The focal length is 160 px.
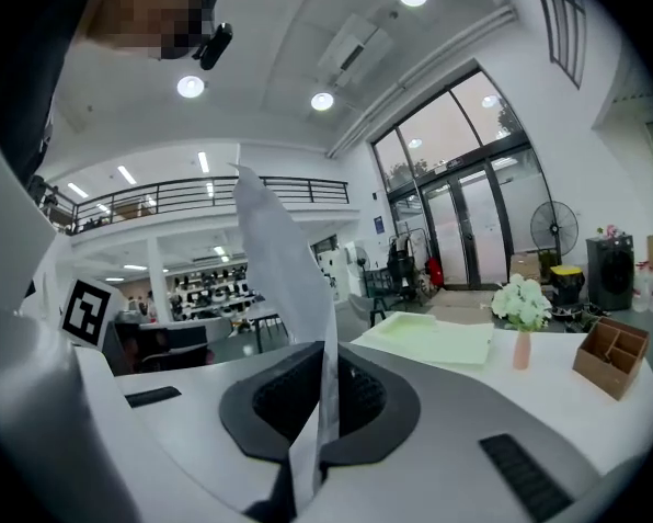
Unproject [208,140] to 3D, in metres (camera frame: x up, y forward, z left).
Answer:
(3.090, 3.132, 3.005)

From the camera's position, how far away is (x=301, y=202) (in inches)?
162.86

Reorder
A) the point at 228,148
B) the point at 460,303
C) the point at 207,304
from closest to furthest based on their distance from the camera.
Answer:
the point at 460,303 < the point at 207,304 < the point at 228,148

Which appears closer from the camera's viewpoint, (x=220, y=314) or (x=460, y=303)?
(x=460, y=303)

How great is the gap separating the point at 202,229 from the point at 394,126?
209.13 inches

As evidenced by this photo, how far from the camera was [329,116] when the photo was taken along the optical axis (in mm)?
4206

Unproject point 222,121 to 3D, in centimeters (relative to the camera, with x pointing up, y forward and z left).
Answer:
(378.9, 321.3, 278.2)

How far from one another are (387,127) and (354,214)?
2629mm

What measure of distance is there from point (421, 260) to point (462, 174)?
1.99 metres

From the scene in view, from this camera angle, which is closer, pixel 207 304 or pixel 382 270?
pixel 207 304

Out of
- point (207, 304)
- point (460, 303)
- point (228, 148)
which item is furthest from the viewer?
point (228, 148)

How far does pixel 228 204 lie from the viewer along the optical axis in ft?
10.88

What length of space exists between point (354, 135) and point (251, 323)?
5.64 metres

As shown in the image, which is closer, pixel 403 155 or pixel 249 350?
pixel 249 350

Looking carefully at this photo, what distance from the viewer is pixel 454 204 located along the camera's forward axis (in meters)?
2.83

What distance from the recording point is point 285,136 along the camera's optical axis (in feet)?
13.49

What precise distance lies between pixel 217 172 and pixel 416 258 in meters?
5.75

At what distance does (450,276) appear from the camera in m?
3.13

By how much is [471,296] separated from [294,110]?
6378mm

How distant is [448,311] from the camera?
2.28m

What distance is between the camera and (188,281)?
3.21 m

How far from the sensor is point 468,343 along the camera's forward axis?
0.49 m

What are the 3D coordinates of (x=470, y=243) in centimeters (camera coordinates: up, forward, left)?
(35.1, 267.9, -286.8)
